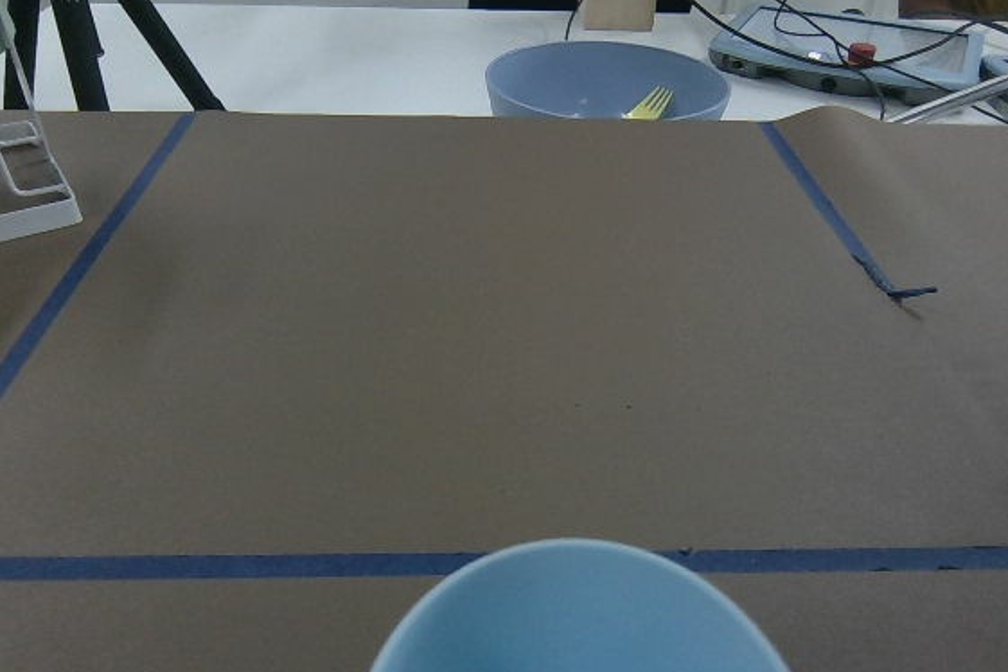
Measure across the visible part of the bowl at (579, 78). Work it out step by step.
Physical size: about 19.7 cm
Opposite edges: (485, 78), (724, 82)
Size in pixels = sqrt((724 - 485)^2 + (82 - 78)^2) = 239 px
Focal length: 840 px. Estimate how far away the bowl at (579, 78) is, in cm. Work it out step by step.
Distance from the camera = focal length * physical size / size in pixels = 840 * 19.7 / 239 = 69.2 cm
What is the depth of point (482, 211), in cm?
46.9
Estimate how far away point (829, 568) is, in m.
0.281
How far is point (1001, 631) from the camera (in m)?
0.263
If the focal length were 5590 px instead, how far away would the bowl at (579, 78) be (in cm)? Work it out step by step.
Distance from the camera = focal length * physical size / size in pixels = 5590 * 19.7 / 239 = 460.8 cm
